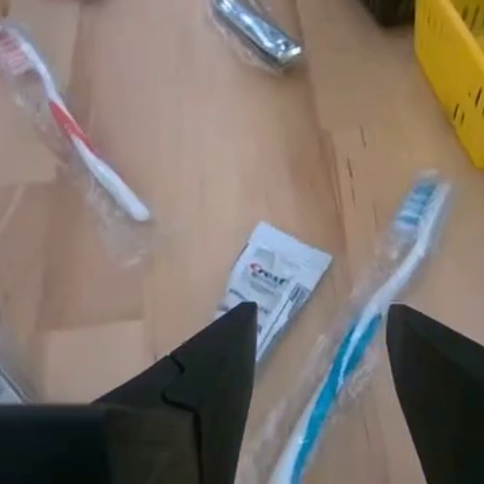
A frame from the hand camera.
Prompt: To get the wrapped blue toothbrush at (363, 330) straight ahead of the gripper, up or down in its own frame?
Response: down

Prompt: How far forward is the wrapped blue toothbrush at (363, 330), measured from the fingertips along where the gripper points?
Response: approx. 0.063 m

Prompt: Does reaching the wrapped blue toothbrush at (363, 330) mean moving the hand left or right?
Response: right

